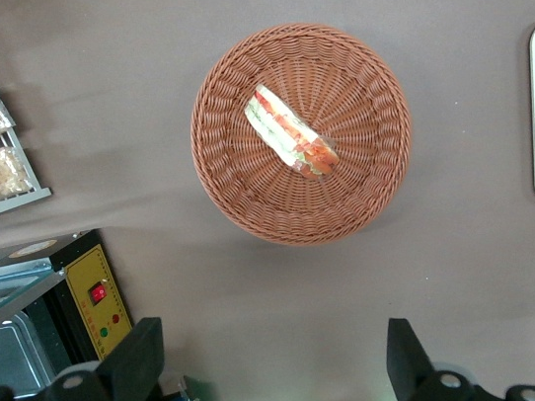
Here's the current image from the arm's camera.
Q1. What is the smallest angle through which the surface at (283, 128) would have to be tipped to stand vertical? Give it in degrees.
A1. About 43 degrees.

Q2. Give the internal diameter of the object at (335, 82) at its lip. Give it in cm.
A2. About 27.5 cm.

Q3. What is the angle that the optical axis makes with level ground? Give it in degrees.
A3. About 74 degrees.

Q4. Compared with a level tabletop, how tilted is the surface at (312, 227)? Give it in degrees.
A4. About 57 degrees.

